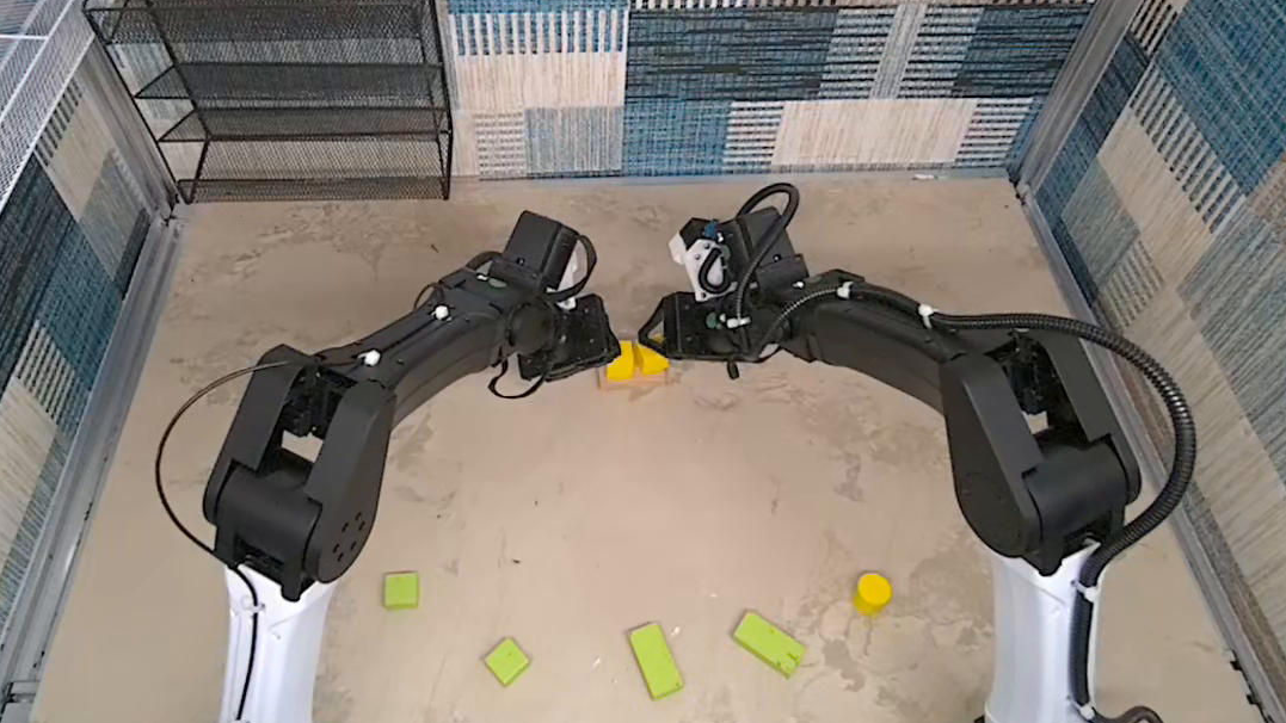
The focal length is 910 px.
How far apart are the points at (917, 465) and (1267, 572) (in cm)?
32.1
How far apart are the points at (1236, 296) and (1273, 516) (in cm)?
21.0
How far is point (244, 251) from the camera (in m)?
1.162
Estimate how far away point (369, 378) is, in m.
0.583
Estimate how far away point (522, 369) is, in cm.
92.5
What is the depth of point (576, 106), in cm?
118.0
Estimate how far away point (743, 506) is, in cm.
93.4
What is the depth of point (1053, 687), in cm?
61.3
